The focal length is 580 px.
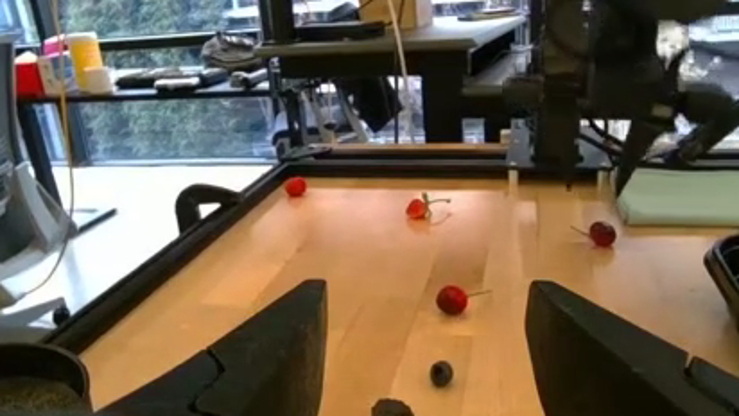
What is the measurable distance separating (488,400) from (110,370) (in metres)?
0.279

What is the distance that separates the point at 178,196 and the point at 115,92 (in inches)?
75.36

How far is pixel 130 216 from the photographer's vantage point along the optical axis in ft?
10.924

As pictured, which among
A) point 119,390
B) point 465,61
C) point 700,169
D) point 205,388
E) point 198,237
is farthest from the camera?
point 465,61

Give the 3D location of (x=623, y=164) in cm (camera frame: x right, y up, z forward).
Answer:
(23.7, 4.1, 53.7)

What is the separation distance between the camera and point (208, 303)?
0.524 meters

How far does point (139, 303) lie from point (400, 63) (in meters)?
0.825

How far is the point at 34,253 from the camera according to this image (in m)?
1.925

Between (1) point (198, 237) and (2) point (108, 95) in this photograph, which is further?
(2) point (108, 95)

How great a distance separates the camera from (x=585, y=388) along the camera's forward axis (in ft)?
0.271

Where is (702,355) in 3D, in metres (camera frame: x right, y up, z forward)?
(0.234, -0.104, 0.402)

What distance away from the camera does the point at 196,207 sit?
0.730 meters

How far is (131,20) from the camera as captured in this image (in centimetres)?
337.2

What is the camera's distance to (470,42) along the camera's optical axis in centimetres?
117.3

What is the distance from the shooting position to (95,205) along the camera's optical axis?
3528 mm

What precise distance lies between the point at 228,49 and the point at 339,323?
90.58 inches

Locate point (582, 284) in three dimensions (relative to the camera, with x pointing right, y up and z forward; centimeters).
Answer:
(18.8, -6.8, 51.1)

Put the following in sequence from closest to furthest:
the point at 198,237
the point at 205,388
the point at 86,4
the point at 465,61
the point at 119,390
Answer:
the point at 205,388 < the point at 119,390 < the point at 198,237 < the point at 465,61 < the point at 86,4

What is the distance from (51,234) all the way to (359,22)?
1.394 meters

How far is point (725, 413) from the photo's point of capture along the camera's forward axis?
0.197 ft

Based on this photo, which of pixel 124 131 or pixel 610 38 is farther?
pixel 124 131

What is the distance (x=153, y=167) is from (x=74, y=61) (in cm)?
133.4

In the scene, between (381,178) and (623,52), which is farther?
(381,178)
